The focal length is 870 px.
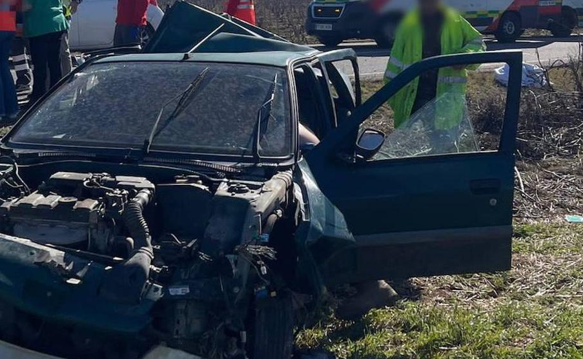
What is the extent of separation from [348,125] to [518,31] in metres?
16.9

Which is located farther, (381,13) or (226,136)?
(381,13)

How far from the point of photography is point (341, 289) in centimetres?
529

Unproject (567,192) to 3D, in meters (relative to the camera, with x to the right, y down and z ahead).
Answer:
(2.48, 0.12, 7.78)

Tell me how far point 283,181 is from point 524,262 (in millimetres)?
2585

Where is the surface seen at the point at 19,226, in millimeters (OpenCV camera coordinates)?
(-1212, 210, 3861)

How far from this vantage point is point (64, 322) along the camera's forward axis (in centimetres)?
336

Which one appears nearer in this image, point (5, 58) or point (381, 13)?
point (381, 13)

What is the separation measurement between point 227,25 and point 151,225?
9.08 feet

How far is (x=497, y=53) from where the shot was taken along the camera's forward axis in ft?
15.1

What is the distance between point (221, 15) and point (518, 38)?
1618 centimetres

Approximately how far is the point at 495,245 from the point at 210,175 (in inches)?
62.0

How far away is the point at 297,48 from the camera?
20.0 ft

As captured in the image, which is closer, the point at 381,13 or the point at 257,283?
the point at 257,283

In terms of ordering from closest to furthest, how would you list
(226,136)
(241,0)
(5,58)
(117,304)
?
(117,304), (226,136), (5,58), (241,0)

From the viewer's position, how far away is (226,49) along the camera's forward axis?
6.06 m

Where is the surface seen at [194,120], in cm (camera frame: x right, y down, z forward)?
(-51, -31, 458)

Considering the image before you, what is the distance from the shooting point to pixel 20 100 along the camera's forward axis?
1054 cm

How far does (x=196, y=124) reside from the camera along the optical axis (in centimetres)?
456

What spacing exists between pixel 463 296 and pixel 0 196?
112 inches

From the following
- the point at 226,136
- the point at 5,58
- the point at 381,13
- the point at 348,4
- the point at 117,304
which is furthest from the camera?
the point at 348,4

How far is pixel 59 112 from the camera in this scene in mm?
4823

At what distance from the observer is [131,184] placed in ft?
13.2
